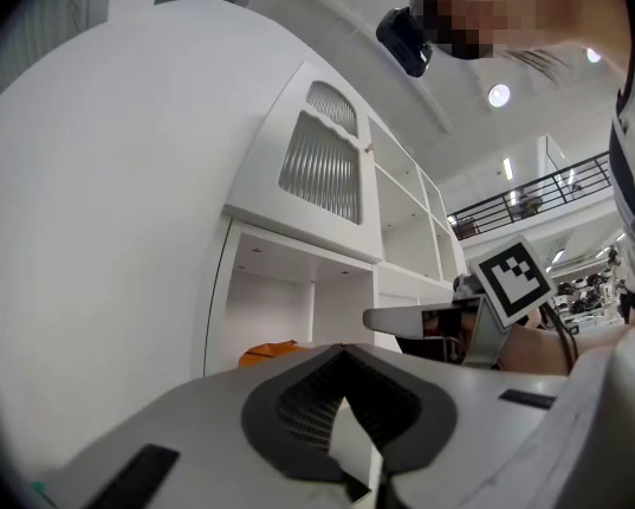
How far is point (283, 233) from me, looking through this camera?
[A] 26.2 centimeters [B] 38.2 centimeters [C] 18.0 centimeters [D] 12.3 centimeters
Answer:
A
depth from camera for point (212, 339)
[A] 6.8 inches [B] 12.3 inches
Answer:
A
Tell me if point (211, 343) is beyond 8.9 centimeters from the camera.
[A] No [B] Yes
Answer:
B
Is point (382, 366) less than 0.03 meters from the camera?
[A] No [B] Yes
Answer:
A
